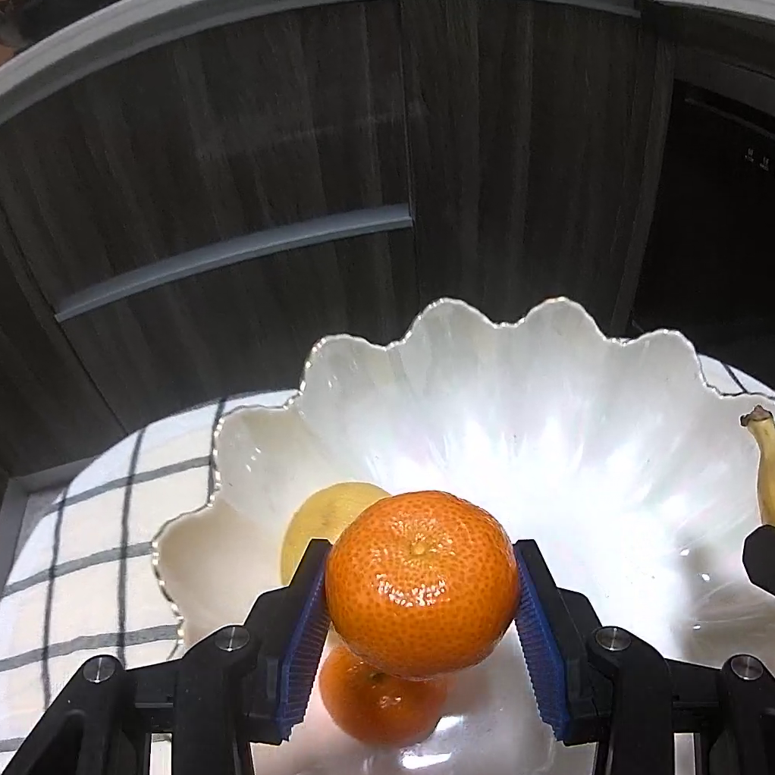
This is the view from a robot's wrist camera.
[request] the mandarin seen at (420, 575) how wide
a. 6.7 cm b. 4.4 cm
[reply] b
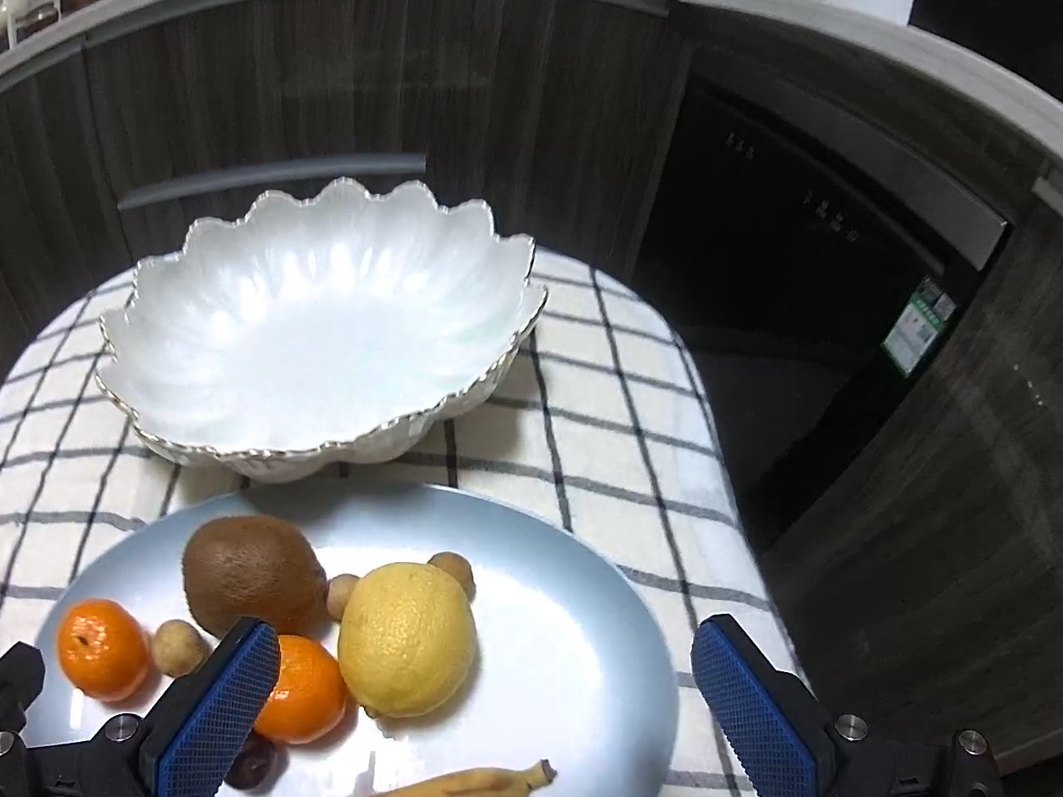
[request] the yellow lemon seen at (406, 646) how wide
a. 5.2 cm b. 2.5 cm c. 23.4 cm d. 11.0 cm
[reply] a
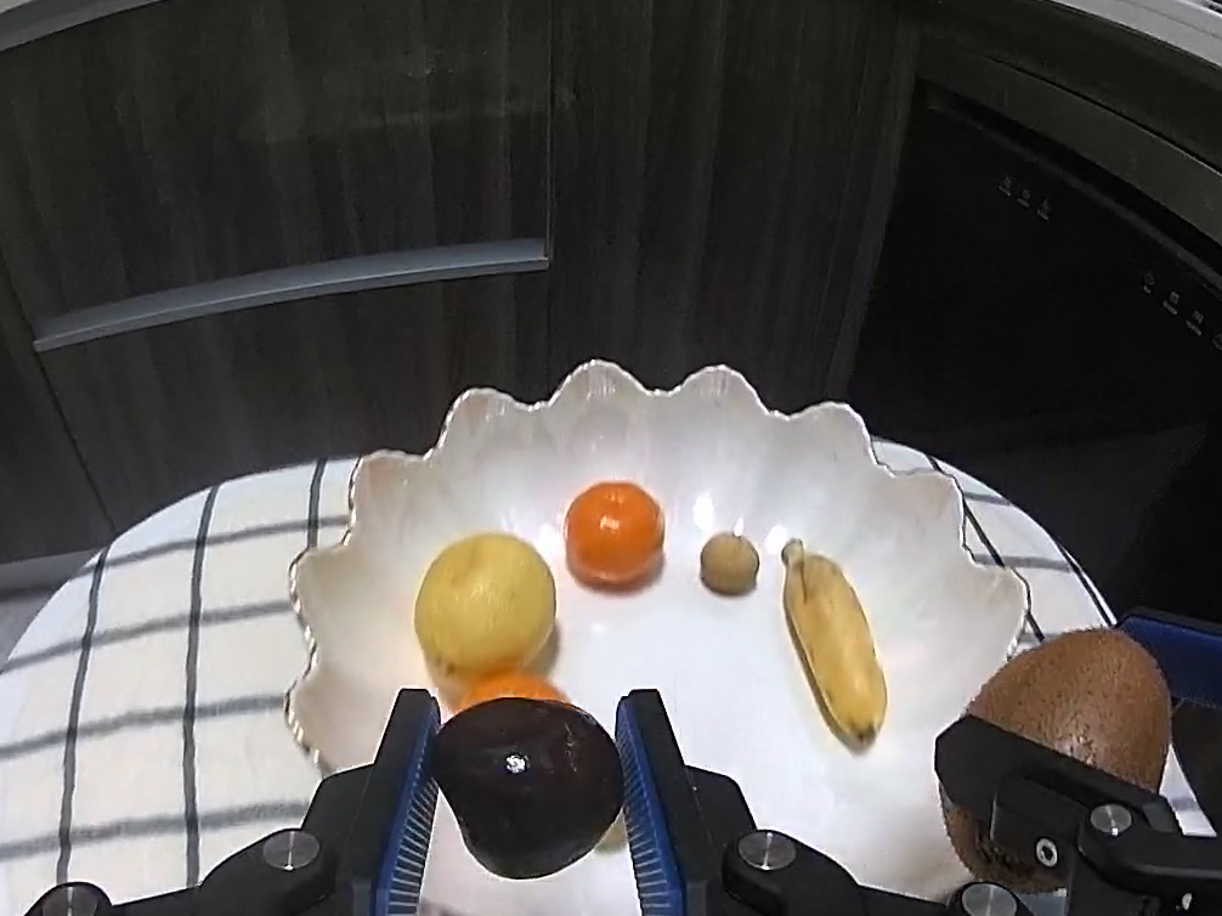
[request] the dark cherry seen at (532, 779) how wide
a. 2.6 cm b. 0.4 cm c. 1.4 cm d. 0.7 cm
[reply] a
